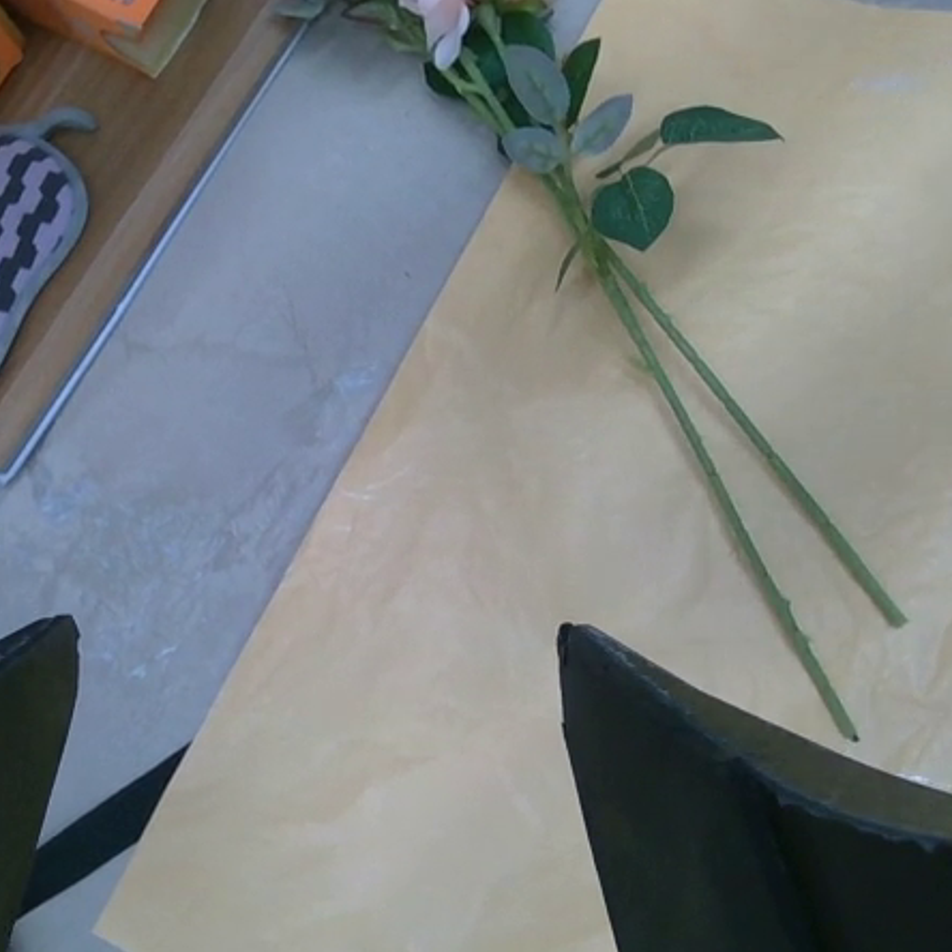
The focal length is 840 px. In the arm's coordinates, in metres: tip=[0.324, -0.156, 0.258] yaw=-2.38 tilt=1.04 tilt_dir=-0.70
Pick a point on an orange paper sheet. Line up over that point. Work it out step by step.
Orange paper sheet: at (363, 837)
Going straight down, the gripper lands at: (437, 649)
Error right in the picture: about -0.036 m
Error up in the picture: about -0.082 m
Picture right, in the arm's axes = (cos(yaw), sin(yaw)) = (cos(-2.38), sin(-2.38)) = (-0.724, -0.690)
Picture up, in the arm's axes = (-sin(yaw), cos(yaw)) = (0.690, -0.724)
Move = error right * picture right + error up * picture up = -0.036 * (-0.724, -0.690) + (-0.082) * (0.690, -0.724) = (-0.031, 0.084) m
New position = tip + move = (0.324, -0.156) + (-0.031, 0.084) = (0.293, -0.072) m
Distance to move = sqrt((-0.031)^2 + 0.084^2) = 0.090 m
Lined up before the move (within 0.02 m)? 0.090 >= 0.02, so no
